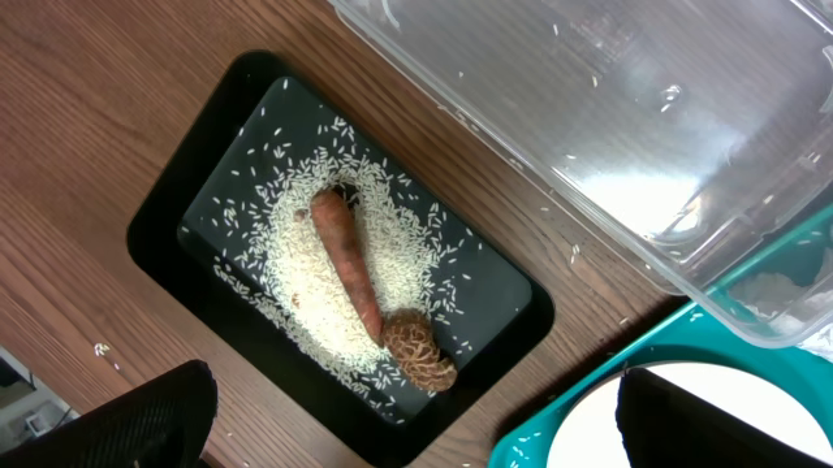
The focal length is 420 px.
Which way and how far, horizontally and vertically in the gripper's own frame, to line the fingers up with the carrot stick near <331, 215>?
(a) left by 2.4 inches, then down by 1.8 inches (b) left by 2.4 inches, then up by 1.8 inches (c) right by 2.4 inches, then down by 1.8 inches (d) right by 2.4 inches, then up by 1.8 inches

a

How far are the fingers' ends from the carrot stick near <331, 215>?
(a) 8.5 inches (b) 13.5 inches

a

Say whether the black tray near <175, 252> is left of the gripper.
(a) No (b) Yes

b

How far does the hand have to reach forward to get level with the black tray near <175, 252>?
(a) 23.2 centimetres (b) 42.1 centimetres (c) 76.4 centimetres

a

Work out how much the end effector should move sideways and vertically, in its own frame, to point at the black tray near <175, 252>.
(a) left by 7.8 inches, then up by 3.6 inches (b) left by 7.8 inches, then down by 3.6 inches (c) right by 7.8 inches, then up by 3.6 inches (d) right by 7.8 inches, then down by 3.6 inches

b

